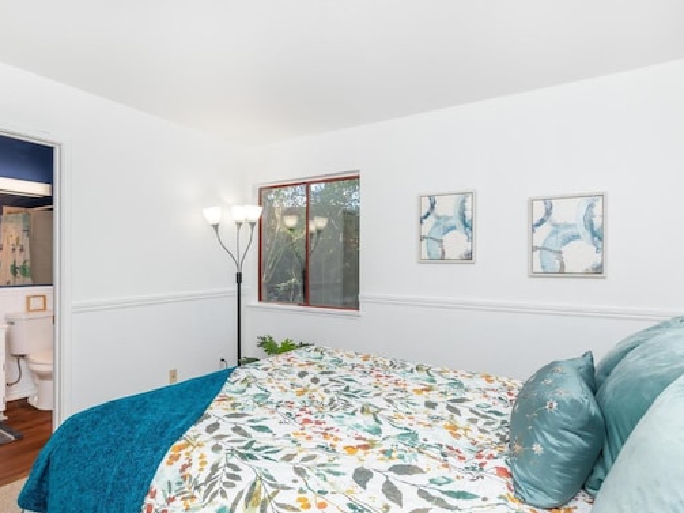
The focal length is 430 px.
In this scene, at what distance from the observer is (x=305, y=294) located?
4.06 m

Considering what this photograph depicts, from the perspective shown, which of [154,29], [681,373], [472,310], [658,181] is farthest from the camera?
[472,310]

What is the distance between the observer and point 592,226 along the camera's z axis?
2.81m

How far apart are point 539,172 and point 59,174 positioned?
321 cm

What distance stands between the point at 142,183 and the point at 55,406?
1.70 meters

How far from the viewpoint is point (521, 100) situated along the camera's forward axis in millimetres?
3044

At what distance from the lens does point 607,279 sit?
2.78 m

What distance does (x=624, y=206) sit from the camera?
2.74 m

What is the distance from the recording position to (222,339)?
400 cm

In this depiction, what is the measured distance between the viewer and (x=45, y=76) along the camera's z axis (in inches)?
105

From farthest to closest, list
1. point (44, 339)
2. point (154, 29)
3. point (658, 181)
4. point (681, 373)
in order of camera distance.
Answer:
1. point (44, 339)
2. point (658, 181)
3. point (154, 29)
4. point (681, 373)

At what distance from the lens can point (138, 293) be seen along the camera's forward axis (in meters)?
3.27

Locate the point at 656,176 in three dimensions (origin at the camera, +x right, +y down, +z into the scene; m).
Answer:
(1.87, -0.48, 2.67)

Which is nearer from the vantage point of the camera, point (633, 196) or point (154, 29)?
point (154, 29)

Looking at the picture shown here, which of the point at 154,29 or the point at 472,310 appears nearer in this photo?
the point at 154,29

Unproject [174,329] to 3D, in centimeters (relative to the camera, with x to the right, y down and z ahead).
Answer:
(-142, 62, 354)

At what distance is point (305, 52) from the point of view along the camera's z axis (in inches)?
95.7

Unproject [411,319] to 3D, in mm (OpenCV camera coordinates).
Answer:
(545, 500, 3418)

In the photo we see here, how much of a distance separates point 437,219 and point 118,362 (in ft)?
8.63

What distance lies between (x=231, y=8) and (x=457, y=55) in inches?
49.8

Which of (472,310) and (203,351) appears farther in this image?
(203,351)

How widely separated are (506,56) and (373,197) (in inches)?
56.8

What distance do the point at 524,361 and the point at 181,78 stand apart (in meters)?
2.96
